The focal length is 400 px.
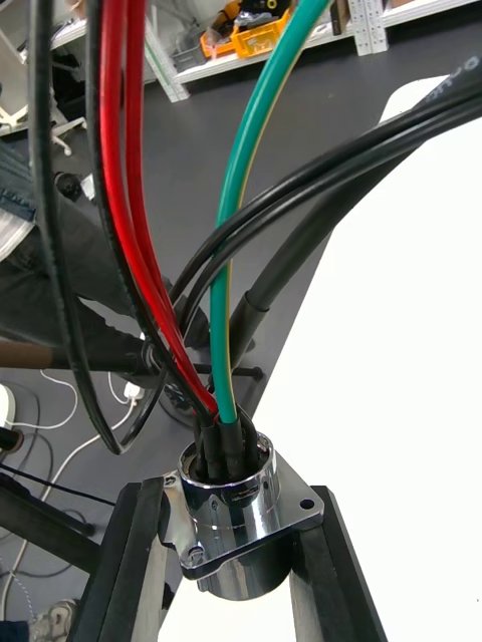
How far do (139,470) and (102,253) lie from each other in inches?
32.37

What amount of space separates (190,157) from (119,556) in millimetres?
2683

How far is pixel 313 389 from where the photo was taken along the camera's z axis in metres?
0.493

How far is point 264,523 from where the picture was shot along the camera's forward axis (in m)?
0.094

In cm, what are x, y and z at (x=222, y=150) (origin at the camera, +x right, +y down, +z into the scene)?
(-9.2, -102.7, 238.7)

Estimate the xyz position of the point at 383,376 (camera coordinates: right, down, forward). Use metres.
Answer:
(0.172, 0.068, 0.464)

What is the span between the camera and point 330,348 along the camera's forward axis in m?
0.514

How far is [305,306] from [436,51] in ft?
7.032

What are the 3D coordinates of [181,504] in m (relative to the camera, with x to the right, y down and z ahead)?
(-0.015, 0.049, 0.105)

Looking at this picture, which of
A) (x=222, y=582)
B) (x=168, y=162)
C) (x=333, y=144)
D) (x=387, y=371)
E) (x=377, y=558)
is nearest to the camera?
(x=222, y=582)

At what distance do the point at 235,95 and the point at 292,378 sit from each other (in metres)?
2.754

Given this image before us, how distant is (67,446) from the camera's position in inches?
62.76

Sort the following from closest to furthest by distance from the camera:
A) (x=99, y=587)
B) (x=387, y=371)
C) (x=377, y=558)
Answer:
(x=99, y=587), (x=377, y=558), (x=387, y=371)

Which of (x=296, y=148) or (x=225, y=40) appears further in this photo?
(x=225, y=40)

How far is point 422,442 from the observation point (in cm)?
40.7

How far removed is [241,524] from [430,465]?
0.368 meters

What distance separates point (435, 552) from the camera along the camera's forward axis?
0.353 metres

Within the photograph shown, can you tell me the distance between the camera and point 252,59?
2.572 meters

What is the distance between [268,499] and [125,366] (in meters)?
0.801

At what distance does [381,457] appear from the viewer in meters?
0.416

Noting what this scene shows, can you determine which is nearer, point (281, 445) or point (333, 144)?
point (281, 445)

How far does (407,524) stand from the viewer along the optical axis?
14.69 inches

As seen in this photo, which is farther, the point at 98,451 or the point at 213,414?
the point at 98,451
